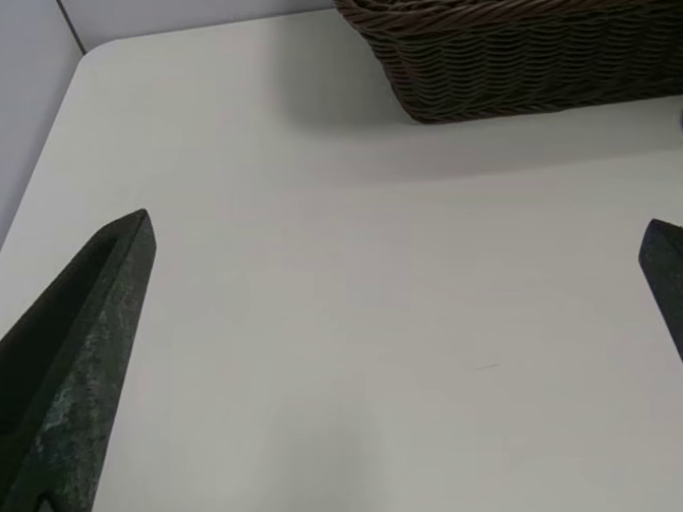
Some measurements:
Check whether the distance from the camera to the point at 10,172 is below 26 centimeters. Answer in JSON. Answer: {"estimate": false}
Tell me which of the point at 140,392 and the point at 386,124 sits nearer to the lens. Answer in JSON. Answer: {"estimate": "point at 140,392"}
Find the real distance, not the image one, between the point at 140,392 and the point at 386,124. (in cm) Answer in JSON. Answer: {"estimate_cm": 22}
